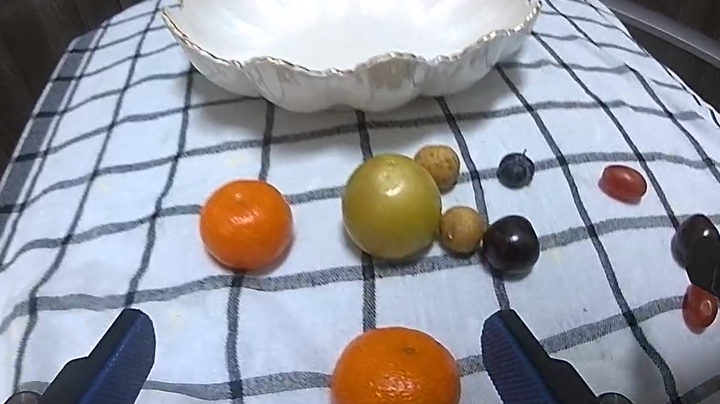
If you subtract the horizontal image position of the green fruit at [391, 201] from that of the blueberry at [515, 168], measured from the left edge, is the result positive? Yes.
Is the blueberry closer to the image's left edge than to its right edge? No.
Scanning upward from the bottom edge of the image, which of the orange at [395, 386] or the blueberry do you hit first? The orange.
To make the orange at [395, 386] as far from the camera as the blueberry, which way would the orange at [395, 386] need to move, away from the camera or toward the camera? Away from the camera.
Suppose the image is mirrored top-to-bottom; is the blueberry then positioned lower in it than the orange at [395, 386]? Yes.
